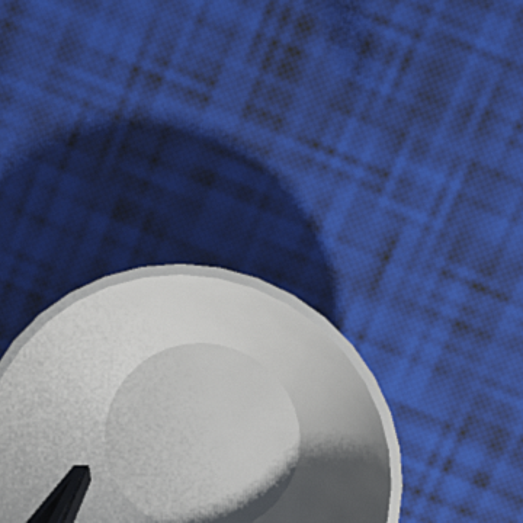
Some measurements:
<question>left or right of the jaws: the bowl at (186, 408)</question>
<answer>left</answer>
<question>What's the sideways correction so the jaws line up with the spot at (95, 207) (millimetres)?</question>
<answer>left: 71</answer>
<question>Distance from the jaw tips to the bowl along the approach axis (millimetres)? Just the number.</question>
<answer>72</answer>
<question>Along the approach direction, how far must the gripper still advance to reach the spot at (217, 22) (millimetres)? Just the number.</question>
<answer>115</answer>
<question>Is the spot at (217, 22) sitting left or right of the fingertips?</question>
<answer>left</answer>
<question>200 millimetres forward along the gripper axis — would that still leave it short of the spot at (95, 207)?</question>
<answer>No</answer>
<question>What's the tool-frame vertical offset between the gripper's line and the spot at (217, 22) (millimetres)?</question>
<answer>up: 89</answer>
